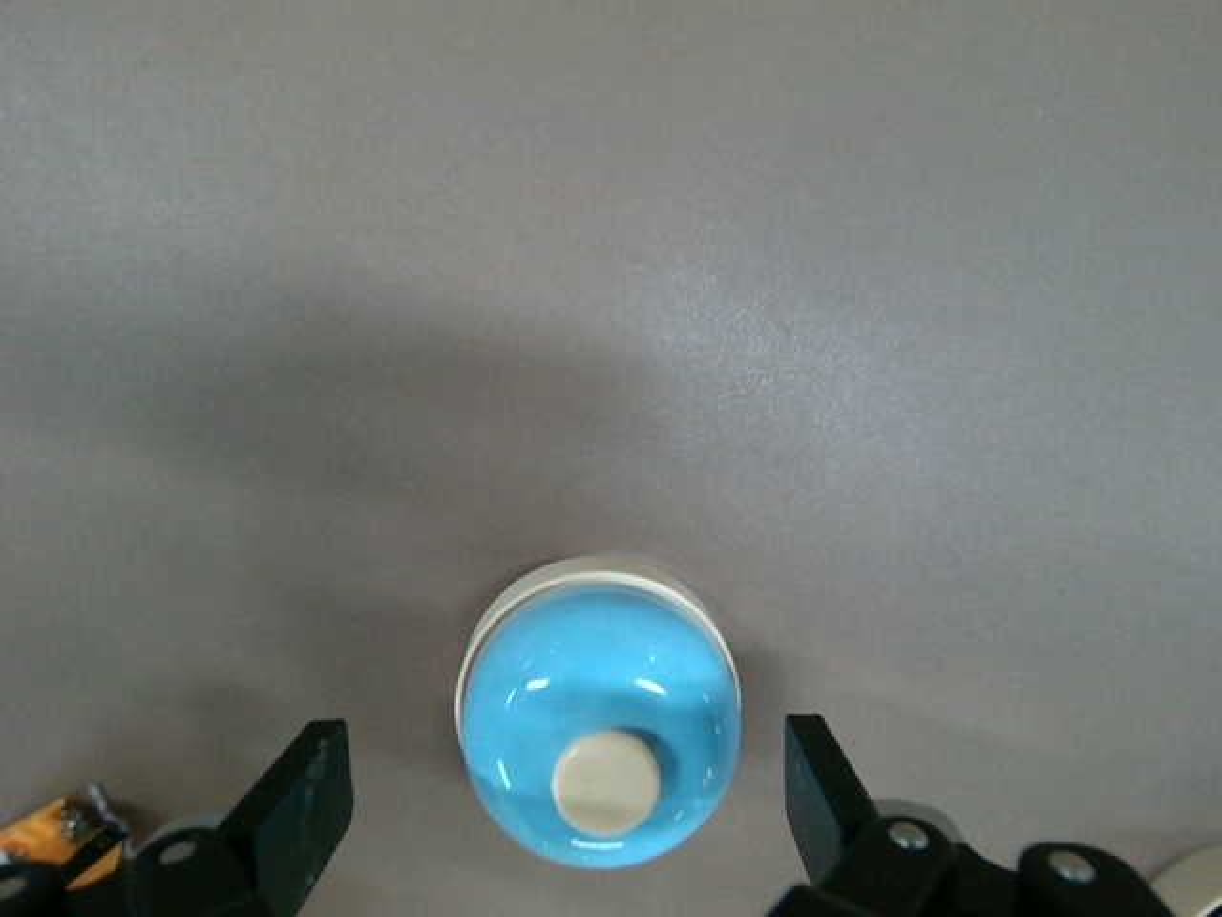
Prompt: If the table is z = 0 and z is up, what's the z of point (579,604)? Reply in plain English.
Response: Its height is 0.8 inches.

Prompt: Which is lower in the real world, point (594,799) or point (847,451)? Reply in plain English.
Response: It's point (847,451).

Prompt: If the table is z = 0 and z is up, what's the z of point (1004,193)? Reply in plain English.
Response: It's 0.0 inches up.

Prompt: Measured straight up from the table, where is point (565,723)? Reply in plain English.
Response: It's 1.4 inches up.

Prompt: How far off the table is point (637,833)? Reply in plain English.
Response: Its height is 1.4 inches.

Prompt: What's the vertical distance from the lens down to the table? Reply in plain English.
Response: It's 6.6 inches up.

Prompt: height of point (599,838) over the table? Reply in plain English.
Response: It's 1.4 inches up.

